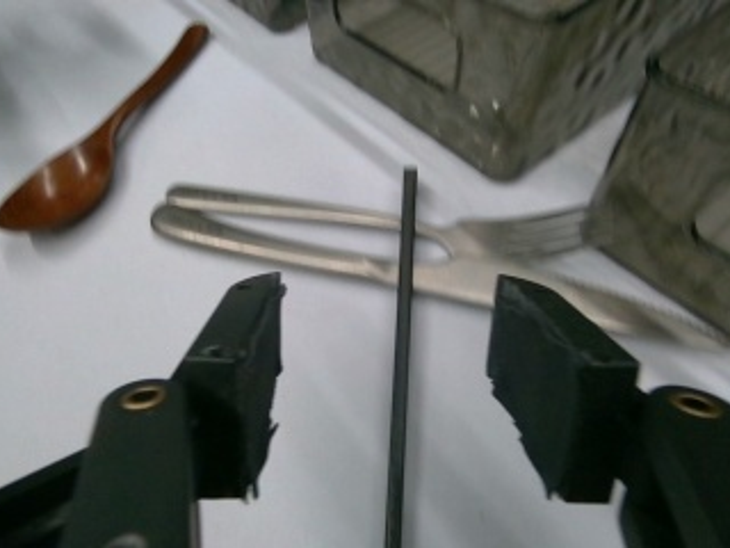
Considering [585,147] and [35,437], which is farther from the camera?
[585,147]

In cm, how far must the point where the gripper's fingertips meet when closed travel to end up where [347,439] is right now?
7.2

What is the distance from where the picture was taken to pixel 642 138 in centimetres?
16.2

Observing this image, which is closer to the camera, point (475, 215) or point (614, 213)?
point (614, 213)

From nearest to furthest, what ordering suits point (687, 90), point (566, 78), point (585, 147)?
1. point (687, 90)
2. point (566, 78)
3. point (585, 147)

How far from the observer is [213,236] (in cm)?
21.5

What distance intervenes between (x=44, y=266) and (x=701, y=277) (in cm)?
26.3

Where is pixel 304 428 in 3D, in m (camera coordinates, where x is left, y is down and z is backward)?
(0.021, 0.053, -0.168)

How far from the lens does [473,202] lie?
0.723ft

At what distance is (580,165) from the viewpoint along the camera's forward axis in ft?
0.75

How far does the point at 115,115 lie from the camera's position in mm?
257

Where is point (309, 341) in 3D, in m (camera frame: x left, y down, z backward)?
(0.021, 0.025, -0.187)

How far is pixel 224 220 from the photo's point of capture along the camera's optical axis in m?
0.22

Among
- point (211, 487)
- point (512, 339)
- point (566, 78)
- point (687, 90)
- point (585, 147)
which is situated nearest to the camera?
point (211, 487)

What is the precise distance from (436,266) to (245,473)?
0.460 feet

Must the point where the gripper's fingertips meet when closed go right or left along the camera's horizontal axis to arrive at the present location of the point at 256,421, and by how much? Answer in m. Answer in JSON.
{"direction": "left", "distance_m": 0.019}

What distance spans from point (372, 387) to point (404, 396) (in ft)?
0.04

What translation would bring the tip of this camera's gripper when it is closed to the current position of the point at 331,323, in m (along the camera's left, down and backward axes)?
(0.015, 0.012, -0.078)

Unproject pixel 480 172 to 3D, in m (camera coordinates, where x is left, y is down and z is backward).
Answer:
(-0.052, -0.046, -0.230)

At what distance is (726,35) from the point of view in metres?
0.18

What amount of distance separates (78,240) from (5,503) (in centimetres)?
19.3

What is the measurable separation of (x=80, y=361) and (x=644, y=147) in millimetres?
216

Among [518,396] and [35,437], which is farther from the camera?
[35,437]

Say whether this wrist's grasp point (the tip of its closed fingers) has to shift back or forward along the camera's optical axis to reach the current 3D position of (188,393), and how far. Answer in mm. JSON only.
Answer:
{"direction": "back", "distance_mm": 44}

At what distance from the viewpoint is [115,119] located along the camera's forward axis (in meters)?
0.26

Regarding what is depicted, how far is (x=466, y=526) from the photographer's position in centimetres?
14.9

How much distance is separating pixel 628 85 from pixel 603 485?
224mm
